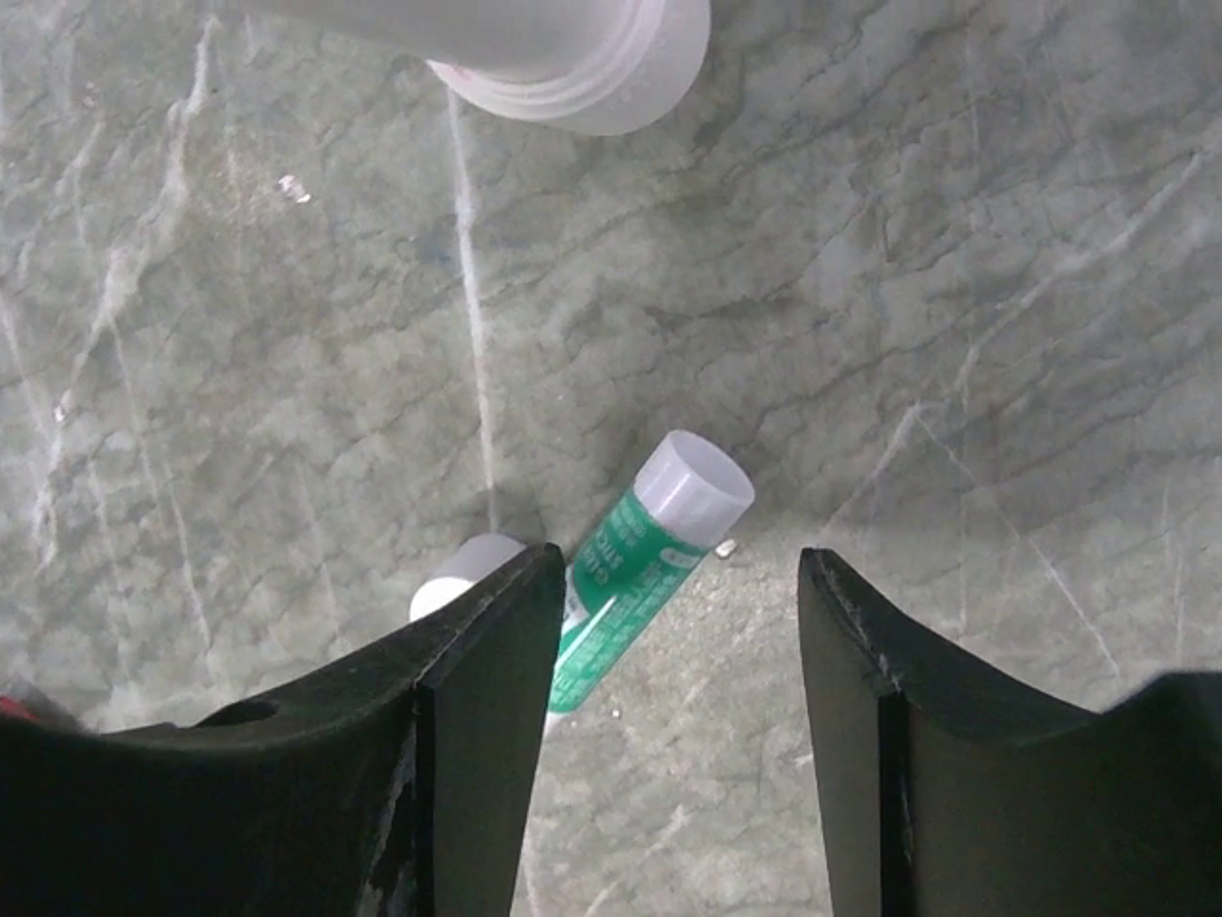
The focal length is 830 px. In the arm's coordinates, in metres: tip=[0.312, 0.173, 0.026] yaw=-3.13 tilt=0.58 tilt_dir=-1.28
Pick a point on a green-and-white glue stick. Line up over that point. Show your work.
Green-and-white glue stick: at (688, 497)
Spot straight below the gripper: (679, 558)
Gap right in the image ≈ 0.002 m
Gap up in the image ≈ 0.012 m
Image right, in the arm's axes = (cos(yaw), sin(yaw)) = (cos(-3.13), sin(-3.13)) = (-1.000, -0.012)
Image up, in the arm's axes = (-sin(yaw), cos(yaw)) = (0.012, -1.000)
Move = gap right · image right + gap up · image up = 0.002 · (-1.000, -0.012) + 0.012 · (0.012, -1.000) = (-0.002, -0.012) m
New position = tip + move = (0.312, 0.173) + (-0.002, -0.012) = (0.310, 0.161) m
Length of the move = √((-0.002)² + (-0.012)²) = 0.012 m
Lined up already (within 0.02 m)? 0.012 < 0.02, so yes
